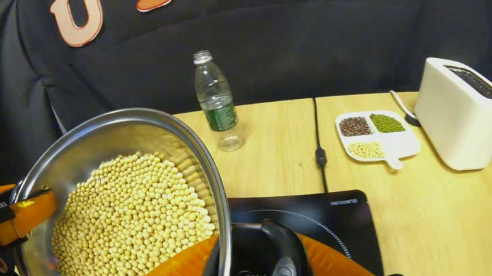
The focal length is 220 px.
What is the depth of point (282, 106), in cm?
57.9
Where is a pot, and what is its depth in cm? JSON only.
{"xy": [107, 135], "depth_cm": 20.7}
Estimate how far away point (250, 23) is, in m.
0.493
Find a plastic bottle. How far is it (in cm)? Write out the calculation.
Position in the image: (217, 101)
Opposite edges: (199, 105), (232, 96)
Apparent size = √((232 - 199)² + (105 - 96)²) = 34 px
Physical size ≈ 6.4 cm
Distance = focal length × physical size / apparent size = 220 × 6.4 / 34 = 41.4 cm
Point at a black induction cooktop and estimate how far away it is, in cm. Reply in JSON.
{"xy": [340, 217], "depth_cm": 23.6}
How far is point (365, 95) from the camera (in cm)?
53.7
